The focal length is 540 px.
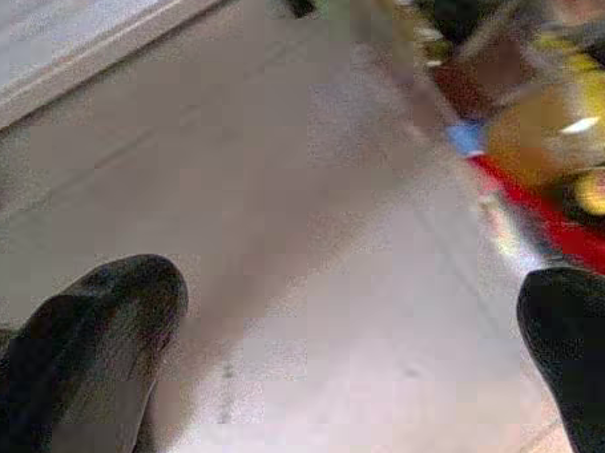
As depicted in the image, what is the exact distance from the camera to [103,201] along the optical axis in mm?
639

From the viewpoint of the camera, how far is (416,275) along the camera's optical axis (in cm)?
68.5

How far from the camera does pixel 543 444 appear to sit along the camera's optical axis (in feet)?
2.26

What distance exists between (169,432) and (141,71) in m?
0.43

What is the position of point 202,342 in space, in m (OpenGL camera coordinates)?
(-0.119, -0.138, -0.644)

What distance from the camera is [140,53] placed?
649mm

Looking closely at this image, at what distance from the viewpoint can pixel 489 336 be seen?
2.249ft

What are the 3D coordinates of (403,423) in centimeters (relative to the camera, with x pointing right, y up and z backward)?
(12.6, -24.5, -66.8)

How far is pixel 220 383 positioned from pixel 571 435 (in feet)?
1.95

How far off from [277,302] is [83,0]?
15.51 inches

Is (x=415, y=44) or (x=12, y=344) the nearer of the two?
(x=12, y=344)

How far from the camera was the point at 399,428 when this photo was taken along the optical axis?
0.67m

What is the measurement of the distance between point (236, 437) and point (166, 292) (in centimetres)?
60.2

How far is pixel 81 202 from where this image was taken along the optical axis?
63.4 cm

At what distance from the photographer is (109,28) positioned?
568 mm

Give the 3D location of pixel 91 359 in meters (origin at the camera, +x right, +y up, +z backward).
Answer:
(-0.026, -0.016, -0.067)

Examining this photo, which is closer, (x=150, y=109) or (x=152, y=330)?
(x=152, y=330)

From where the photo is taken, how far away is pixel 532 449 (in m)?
0.69

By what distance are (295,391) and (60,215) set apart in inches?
13.71

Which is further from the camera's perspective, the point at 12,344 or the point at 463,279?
the point at 463,279

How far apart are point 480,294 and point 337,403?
0.23 metres
